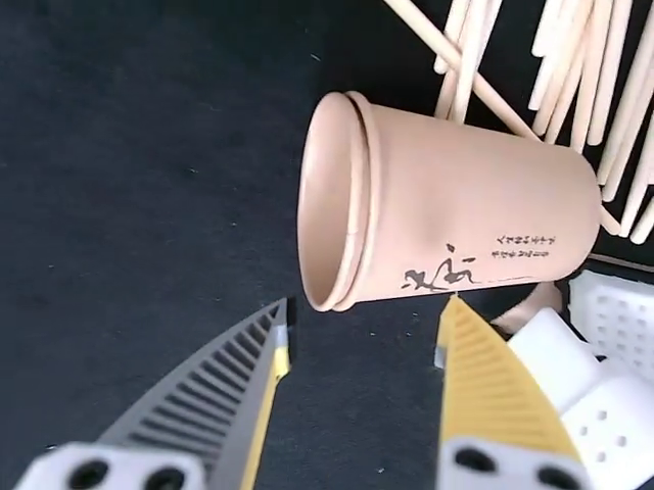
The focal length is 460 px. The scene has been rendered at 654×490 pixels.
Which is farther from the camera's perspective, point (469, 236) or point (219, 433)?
point (469, 236)

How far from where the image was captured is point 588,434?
0.565 ft

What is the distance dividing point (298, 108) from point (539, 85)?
0.338ft

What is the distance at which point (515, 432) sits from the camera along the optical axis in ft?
0.272

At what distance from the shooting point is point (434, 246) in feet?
0.512

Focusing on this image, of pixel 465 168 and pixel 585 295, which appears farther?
pixel 585 295

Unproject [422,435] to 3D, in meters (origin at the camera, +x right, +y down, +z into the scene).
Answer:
(0.063, 0.122, 0.302)

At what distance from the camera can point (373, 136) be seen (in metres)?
0.138

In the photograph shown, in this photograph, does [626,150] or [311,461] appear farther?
[311,461]

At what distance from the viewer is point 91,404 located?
0.894 feet

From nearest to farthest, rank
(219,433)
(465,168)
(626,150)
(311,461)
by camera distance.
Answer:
(219,433)
(465,168)
(626,150)
(311,461)

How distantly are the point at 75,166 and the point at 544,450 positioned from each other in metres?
0.218

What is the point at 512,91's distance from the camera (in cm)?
20.2

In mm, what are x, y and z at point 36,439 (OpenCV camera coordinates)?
(-179, 118, 285)

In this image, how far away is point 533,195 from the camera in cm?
17.1

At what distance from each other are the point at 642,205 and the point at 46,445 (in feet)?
1.225

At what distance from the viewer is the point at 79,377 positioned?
265mm

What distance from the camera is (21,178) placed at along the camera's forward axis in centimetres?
21.8

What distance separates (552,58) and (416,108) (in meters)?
0.058

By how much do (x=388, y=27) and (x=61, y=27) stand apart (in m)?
0.135

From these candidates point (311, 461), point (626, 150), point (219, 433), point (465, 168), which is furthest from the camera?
point (311, 461)

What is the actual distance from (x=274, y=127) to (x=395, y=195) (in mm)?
86

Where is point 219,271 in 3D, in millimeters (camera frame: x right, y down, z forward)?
(-55, 12, 237)
